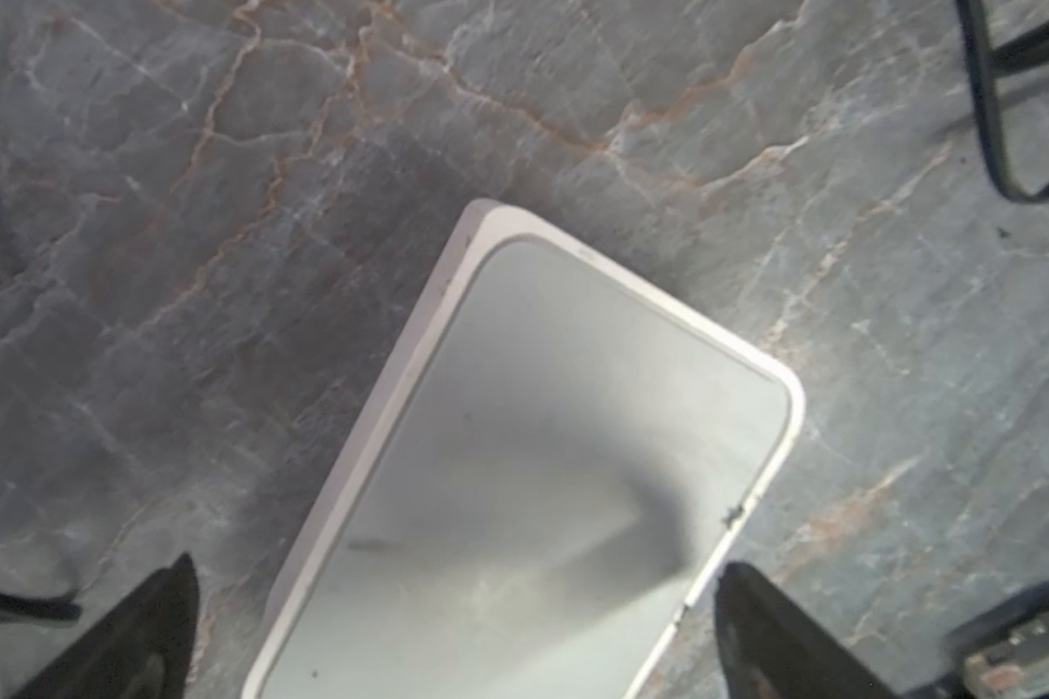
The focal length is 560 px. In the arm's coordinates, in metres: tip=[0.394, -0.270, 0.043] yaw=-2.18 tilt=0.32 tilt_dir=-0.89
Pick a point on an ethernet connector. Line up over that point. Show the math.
Ethernet connector: pixel (1045, 638)
Where the gripper would land: (435, 582)
Error right in the picture: about 0.153 m
Error up in the picture: about -0.038 m
Picture right, in the arm's axes = (cos(yaw), sin(yaw)) = (cos(-2.18), sin(-2.18)) = (-0.572, -0.820)
Picture up, in the arm's axes = (-sin(yaw), cos(yaw)) = (0.820, -0.572)
Move = error right * picture right + error up * picture up = 0.153 * (-0.572, -0.820) + (-0.038) * (0.820, -0.572) = (-0.119, -0.104) m
New position = tip + move = (0.394, -0.270) + (-0.119, -0.104) = (0.275, -0.374) m
Distance to move = sqrt((-0.119)^2 + (-0.104)^2) = 0.158 m
Lined up to begin with (within 0.02 m)? 0.158 >= 0.02, so no
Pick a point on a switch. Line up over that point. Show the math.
Switch: pixel (524, 484)
Where the gripper would land: (435, 582)
Error right in the picture: about 0.016 m
Error up in the picture: about 0.017 m
Picture right, in the arm's axes = (cos(yaw), sin(yaw)) = (cos(-2.18), sin(-2.18)) = (-0.572, -0.820)
Picture up, in the arm's axes = (-sin(yaw), cos(yaw)) = (0.820, -0.572)
Move = error right * picture right + error up * picture up = 0.016 * (-0.572, -0.820) + 0.017 * (0.820, -0.572) = (0.005, -0.023) m
New position = tip + move = (0.394, -0.270) + (0.005, -0.023) = (0.399, -0.293) m
Distance to move = sqrt(0.005^2 + (-0.023)^2) = 0.024 m
Lined up to begin with (within 0.02 m)? 0.024 >= 0.02, so no
